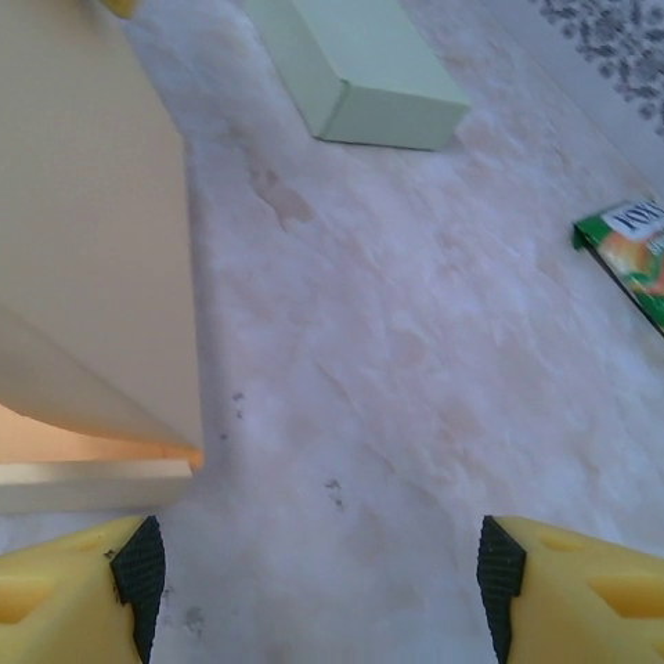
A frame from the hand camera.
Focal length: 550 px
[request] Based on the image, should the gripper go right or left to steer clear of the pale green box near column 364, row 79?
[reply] left
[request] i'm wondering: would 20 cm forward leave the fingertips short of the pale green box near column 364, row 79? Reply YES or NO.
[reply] YES
